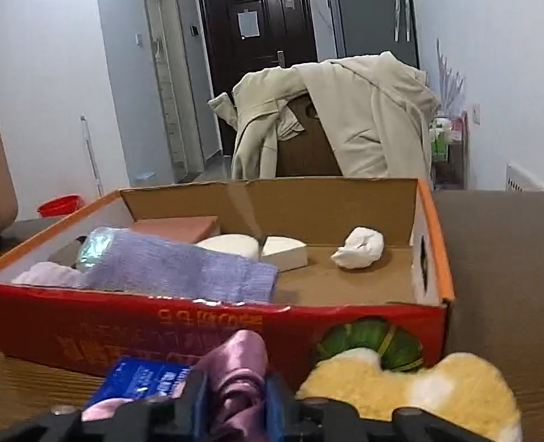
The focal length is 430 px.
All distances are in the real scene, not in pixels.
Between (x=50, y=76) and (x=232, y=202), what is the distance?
9.132 ft

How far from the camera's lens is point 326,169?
43.21 inches

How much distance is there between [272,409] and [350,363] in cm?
7.3

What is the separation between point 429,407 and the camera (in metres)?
0.145

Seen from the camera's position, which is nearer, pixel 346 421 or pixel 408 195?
pixel 346 421

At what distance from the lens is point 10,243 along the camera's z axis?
0.582 m

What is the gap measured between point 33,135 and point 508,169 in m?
2.937

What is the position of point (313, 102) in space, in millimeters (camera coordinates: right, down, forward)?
(107, -305, 1069)

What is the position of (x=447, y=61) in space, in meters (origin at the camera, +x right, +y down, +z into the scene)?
(0.909, -0.847, 1.993)

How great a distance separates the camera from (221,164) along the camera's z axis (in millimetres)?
4498

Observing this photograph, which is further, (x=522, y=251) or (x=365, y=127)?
(x=365, y=127)

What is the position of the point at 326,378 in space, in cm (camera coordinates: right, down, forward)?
(2.3, 6.4, 16.9)

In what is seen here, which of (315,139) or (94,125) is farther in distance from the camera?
(94,125)

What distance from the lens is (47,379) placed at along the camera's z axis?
263 millimetres

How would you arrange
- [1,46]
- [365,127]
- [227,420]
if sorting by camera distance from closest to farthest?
1. [227,420]
2. [365,127]
3. [1,46]

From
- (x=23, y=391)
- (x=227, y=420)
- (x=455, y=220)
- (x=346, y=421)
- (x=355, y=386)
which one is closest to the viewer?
(x=346, y=421)

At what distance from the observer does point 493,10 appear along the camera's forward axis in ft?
4.108

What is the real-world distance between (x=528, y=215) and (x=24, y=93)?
124.01 inches

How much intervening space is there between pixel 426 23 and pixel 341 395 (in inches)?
106.55

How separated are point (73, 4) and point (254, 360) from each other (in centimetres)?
300.9

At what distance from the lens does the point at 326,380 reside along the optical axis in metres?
0.168

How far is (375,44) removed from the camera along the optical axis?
2.750 meters

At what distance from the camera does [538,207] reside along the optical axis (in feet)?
1.592
